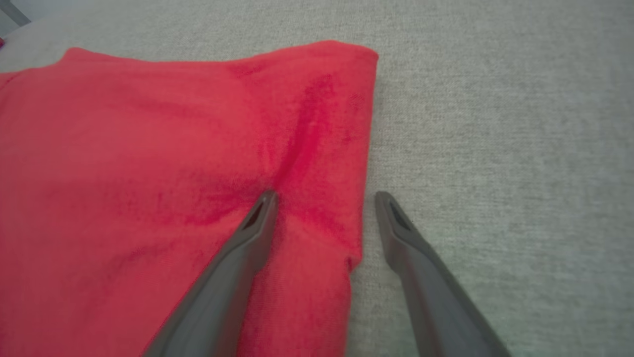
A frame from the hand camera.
The distance between the lens and the garment located at 173,174 is 10 cm.
Of point 219,96 and point 329,202, the shallower in depth is point 329,202.
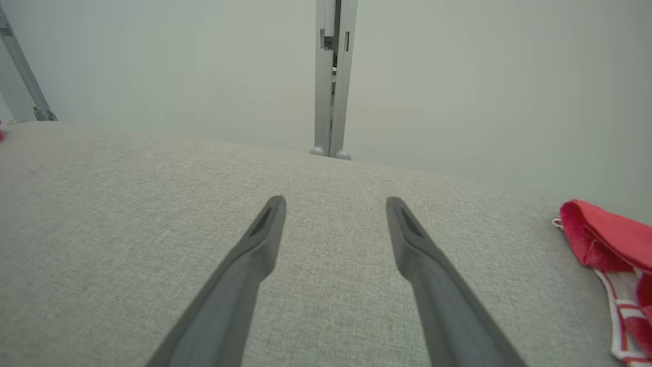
The distance between the lens and point 564,354 is 14 cm.
Of the upright post located at 324,88 and point 453,32, the shallower in depth is point 453,32.
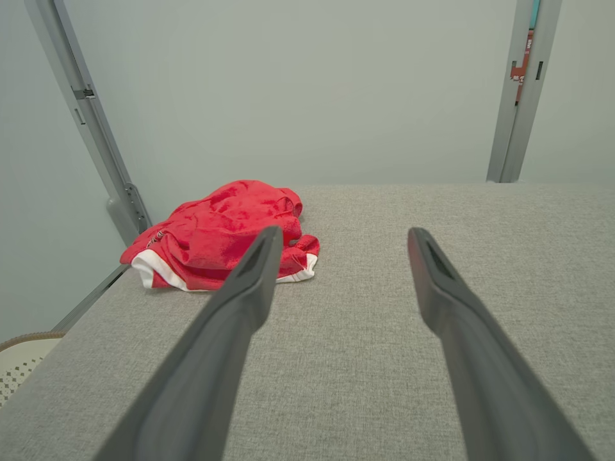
The distance between the lens and point 492,45 is 57 cm.
Of point 180,166 and point 88,339, the shallower in depth is point 88,339.
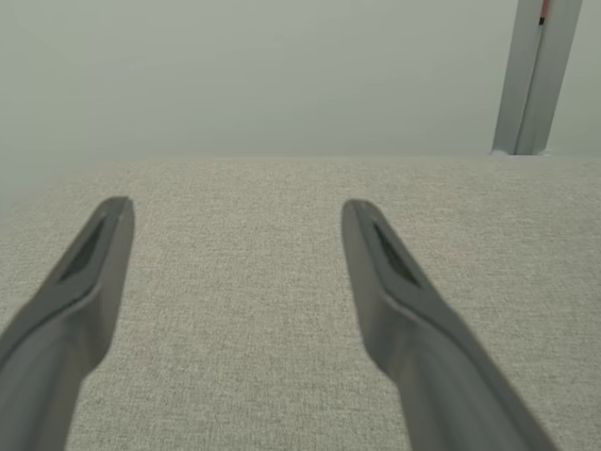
The distance between the lens and point 177,405 is 25 cm.
Of point 11,106 and point 204,410, the shallower in depth is point 204,410.
